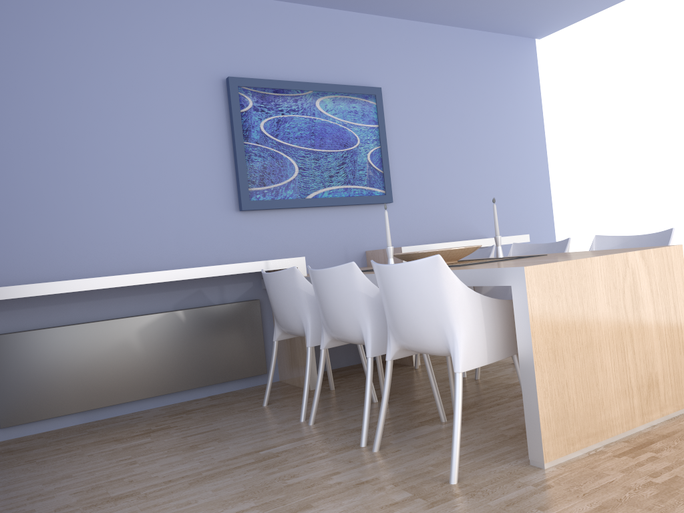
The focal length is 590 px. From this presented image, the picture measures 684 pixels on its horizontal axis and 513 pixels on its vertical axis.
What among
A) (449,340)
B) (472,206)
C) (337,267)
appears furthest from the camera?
(472,206)

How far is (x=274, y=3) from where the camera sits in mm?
4254

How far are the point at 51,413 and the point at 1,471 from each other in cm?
61

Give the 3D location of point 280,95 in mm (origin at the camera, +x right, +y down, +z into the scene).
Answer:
(-434, -1128, 4160)

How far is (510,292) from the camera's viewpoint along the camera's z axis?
12.1ft

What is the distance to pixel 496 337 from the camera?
7.26ft

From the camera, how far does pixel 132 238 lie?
144 inches

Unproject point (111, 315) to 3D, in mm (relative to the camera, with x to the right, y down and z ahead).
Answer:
(-1390, 357, 3578)

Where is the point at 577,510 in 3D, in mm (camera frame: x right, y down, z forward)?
(697, 752, 1753)

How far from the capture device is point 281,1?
14.0 ft

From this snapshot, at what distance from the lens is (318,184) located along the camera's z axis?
4.28 meters

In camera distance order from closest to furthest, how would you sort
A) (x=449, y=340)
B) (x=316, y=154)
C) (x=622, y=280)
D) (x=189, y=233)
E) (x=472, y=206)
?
(x=449, y=340) → (x=622, y=280) → (x=189, y=233) → (x=316, y=154) → (x=472, y=206)

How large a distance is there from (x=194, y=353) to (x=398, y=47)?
2.90 m

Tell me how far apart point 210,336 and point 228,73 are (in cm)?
178

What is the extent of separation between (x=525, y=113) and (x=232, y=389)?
12.0ft

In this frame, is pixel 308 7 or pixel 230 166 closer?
pixel 230 166

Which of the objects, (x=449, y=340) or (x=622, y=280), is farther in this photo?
(x=622, y=280)

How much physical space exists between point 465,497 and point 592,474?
1.50ft

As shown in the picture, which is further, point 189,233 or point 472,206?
point 472,206

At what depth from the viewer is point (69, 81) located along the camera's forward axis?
3.53 m

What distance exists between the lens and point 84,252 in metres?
3.52

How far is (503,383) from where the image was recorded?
338cm

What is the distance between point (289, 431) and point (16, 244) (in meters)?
1.89
